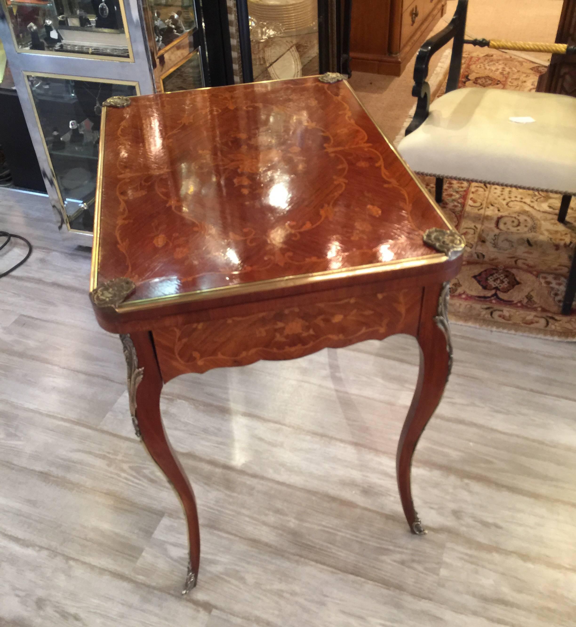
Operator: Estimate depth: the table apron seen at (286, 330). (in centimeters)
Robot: 137.4
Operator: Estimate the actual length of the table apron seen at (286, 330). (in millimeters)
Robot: 420
